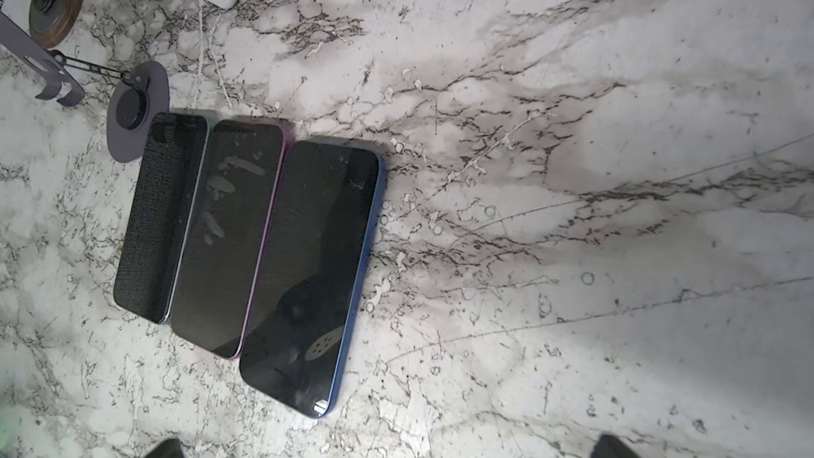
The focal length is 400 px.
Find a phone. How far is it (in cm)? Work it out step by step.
Pixel: (324, 215)
Endpoints: (282, 401), (339, 146)
Size in pixels = √((339 - 282)² + (401 - 146)²) = 261 px
Physical size ≈ 14.4 cm
Depth = focal length · physical size / size in pixels = 400 · 14.4 / 261 = 22.1 cm
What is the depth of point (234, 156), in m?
0.276
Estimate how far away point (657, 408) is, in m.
0.165
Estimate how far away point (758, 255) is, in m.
0.158
